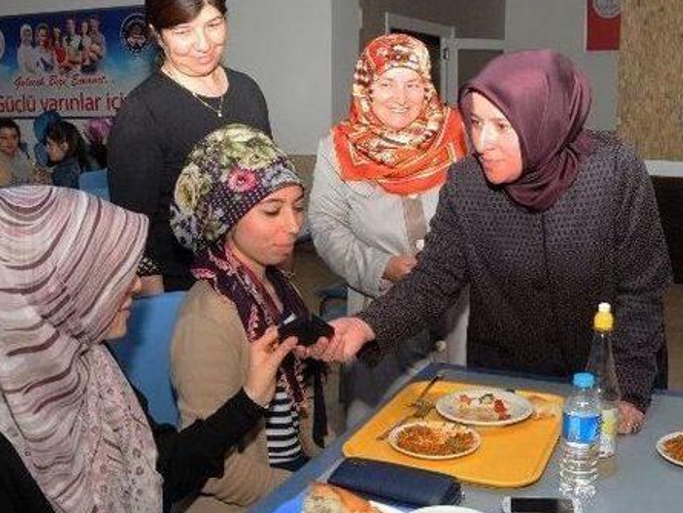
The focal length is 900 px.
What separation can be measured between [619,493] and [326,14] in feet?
18.9

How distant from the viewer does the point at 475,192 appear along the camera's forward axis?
196 cm

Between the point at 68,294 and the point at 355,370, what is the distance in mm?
1410

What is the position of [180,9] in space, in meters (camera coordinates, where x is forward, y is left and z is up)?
(2.43, 0.44, 0.66)

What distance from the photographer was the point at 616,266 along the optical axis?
6.13ft

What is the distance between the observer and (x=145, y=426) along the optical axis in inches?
64.7

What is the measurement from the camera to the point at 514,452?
1602mm

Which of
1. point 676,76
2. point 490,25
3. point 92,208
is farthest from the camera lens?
point 490,25

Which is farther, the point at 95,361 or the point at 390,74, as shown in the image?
the point at 390,74

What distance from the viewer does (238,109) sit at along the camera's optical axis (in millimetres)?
2717

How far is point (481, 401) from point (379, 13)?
20.4ft

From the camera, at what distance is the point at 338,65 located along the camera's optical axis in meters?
6.92

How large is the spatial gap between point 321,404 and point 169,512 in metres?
0.49

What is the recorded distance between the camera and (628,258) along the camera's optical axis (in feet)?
6.06

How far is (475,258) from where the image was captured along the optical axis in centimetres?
197

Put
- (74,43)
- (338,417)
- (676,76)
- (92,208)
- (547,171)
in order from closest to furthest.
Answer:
(92,208) < (547,171) < (338,417) < (676,76) < (74,43)

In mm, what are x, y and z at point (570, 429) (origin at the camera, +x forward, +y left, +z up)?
(1479, -377, -285)

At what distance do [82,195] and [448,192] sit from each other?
86cm

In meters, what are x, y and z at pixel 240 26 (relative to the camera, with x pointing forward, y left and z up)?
(7.01, 0.79, 1.78)

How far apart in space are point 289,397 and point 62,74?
656cm

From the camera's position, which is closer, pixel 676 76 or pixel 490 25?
pixel 676 76

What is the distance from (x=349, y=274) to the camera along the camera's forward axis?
2.61m

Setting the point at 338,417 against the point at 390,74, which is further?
the point at 338,417
